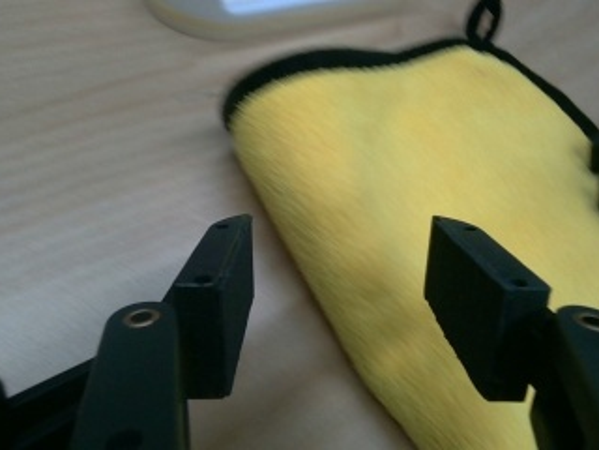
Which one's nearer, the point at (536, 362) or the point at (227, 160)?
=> The point at (536, 362)
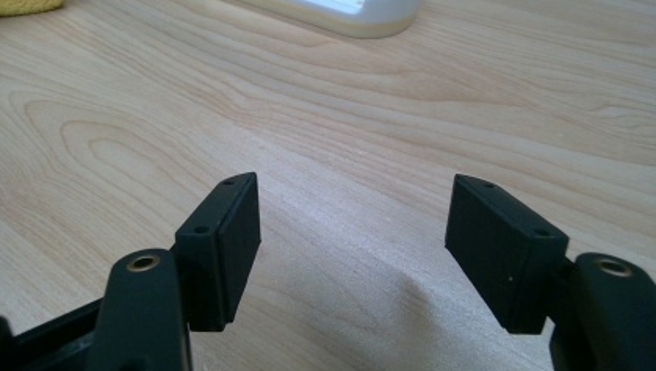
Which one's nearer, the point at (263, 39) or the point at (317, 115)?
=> The point at (317, 115)
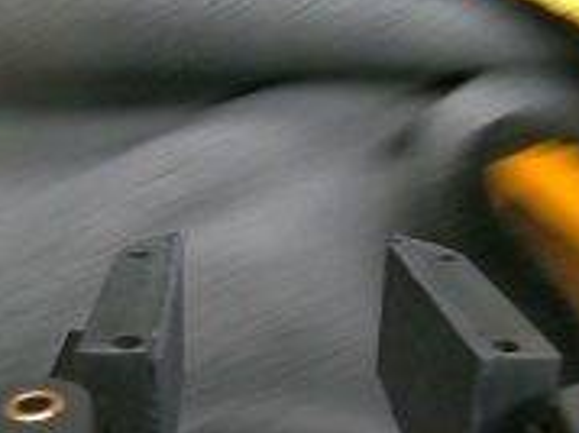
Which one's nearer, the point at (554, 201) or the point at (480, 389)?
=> The point at (480, 389)
